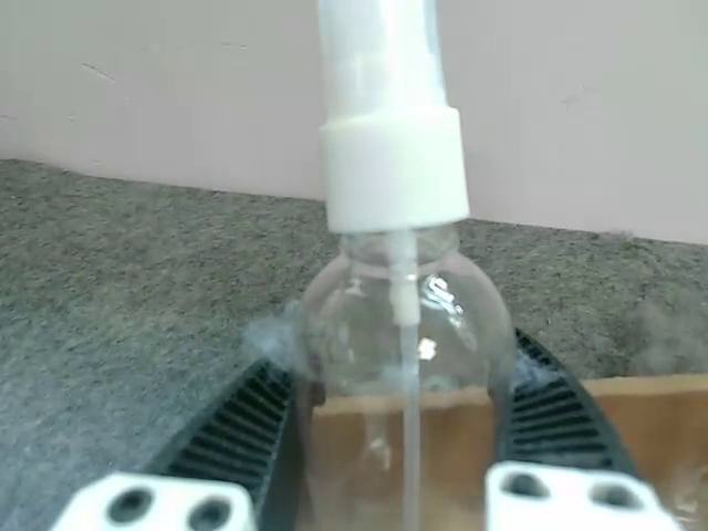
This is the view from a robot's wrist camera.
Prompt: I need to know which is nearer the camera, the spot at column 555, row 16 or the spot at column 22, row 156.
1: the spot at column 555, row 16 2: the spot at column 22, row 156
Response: 1

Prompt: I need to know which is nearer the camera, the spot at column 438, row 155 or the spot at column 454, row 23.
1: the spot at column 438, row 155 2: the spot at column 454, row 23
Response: 1

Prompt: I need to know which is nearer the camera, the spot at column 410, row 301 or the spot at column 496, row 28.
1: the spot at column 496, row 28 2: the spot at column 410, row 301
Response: 2

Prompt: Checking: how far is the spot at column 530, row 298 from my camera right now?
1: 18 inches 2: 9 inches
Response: 2

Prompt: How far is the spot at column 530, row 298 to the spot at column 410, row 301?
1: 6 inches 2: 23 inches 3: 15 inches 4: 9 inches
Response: 1

